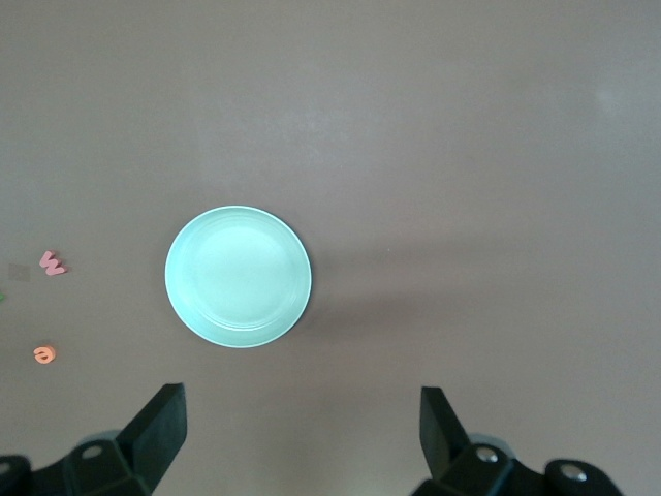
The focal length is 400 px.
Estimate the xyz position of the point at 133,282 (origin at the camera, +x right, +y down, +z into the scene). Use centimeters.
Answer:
(-28.5, 4.7, 56.9)

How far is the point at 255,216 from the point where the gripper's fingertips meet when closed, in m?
0.406

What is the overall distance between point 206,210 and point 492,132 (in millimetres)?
404

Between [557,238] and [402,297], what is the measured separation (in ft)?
0.755

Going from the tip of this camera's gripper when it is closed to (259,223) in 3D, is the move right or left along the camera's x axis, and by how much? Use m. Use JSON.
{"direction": "left", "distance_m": 0.090}

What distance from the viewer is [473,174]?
21.36 inches

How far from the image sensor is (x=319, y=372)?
58.5 cm

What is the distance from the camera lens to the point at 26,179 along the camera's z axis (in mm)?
546

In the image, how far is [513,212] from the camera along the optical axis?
549mm

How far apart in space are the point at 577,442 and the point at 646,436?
0.329 ft

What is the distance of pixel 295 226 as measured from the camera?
55.5cm

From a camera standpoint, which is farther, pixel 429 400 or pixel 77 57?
pixel 77 57

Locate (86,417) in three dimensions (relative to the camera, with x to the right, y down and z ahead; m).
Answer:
(-0.374, 0.255, 0.600)

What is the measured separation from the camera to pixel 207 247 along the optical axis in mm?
557

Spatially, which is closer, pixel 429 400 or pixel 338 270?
pixel 429 400

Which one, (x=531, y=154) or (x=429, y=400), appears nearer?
(x=429, y=400)

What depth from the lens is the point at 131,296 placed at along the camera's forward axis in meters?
0.572

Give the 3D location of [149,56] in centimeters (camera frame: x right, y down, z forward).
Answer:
(-24.2, -25.4, 52.1)

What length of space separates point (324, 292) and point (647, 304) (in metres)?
0.460

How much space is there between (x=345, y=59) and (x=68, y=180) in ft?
1.351

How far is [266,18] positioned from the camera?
0.514 meters

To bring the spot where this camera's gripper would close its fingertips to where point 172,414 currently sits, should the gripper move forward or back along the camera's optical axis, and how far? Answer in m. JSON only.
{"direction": "back", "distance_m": 0.026}

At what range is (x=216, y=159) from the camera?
1.778 ft

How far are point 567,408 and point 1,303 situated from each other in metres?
0.843

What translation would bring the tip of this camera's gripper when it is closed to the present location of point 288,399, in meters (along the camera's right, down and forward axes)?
(-0.055, 0.162, 0.428)
